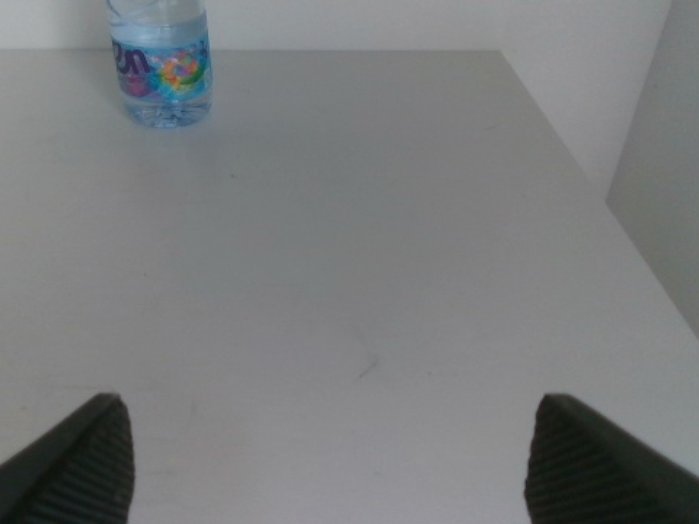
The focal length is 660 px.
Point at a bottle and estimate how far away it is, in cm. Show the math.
Location: (159, 31)
Edge pixels: (116, 66), (209, 56)
Size in the image = sqrt((209 - 116)^2 + (66 - 56)^2) = 94 px
Actual size ≈ 6.5 cm
Depth = focal length * actual size / size in the image = 660 * 6.5 / 94 = 45.6 cm
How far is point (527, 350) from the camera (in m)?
0.310
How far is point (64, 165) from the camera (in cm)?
43.7
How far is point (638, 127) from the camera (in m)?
0.633
